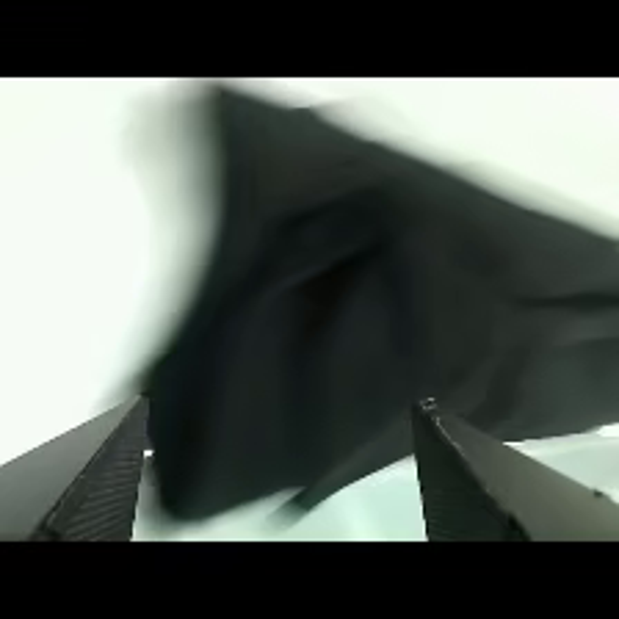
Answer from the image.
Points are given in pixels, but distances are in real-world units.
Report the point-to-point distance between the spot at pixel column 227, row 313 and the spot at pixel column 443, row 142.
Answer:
The straight-line distance between the spot at pixel column 227, row 313 and the spot at pixel column 443, row 142 is 12.9 centimeters.
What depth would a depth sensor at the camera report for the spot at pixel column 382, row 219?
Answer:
The distance from the camera to the spot at pixel column 382, row 219 comes out to 29.9 centimeters.
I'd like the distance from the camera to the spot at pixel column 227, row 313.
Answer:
Along the camera's viewing axis, the spot at pixel column 227, row 313 is 26.6 centimeters out.
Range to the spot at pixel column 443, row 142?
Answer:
Measured from the camera, the spot at pixel column 443, row 142 is 30.3 centimeters away.
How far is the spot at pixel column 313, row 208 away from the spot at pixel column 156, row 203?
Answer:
The estimated distance from the spot at pixel column 156, row 203 to the spot at pixel column 313, row 208 is 7.1 centimeters.
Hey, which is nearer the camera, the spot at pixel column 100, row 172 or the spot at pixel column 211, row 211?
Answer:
The nearer to the camera, of the spot at pixel column 100, row 172 and the spot at pixel column 211, row 211, is the spot at pixel column 100, row 172.
